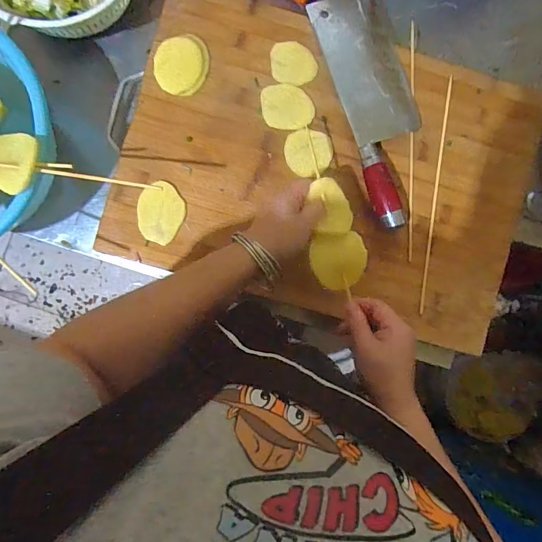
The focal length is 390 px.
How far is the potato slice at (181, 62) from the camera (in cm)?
48.1
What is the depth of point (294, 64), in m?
0.49
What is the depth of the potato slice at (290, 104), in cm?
49.3
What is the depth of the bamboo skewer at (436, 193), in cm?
50.2
